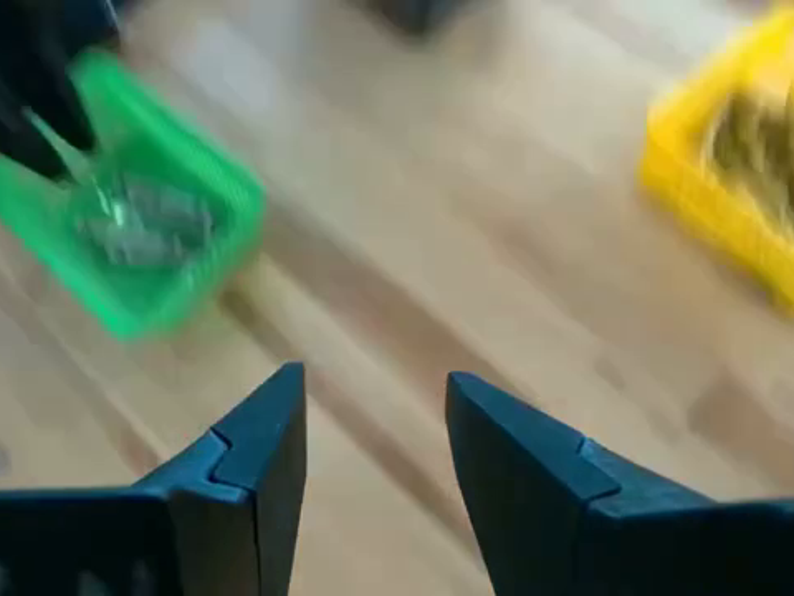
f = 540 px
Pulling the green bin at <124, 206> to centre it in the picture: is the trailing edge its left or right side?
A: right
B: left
B

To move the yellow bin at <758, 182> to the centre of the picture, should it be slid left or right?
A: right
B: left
B

